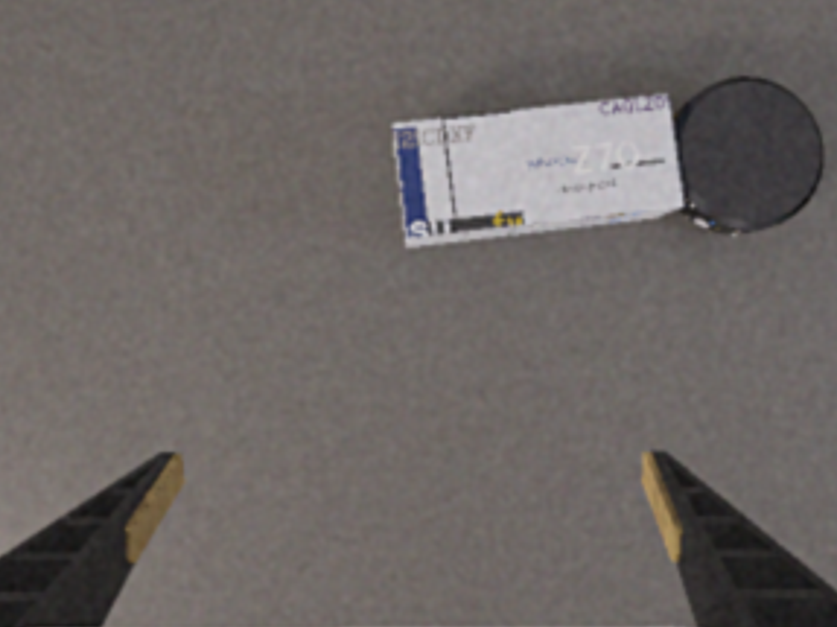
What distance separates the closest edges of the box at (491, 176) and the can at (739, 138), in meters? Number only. 0.005
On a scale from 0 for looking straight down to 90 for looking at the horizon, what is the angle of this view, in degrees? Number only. 0
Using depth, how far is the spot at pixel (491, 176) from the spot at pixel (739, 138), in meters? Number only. 0.140
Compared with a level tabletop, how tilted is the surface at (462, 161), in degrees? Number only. 0
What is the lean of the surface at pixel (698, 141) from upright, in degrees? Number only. 89
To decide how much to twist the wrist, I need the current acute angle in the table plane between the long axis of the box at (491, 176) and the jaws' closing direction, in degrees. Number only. 7
